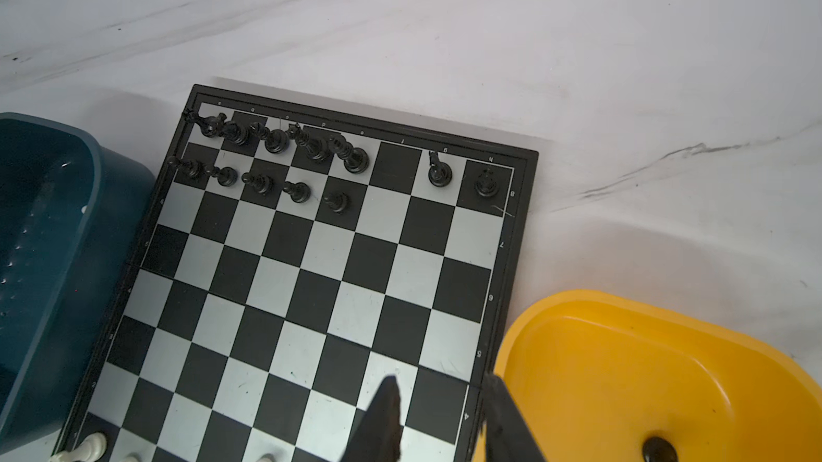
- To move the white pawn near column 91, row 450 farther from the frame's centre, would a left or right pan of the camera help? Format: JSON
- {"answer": "right"}
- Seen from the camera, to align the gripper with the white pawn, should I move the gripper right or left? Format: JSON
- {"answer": "left"}
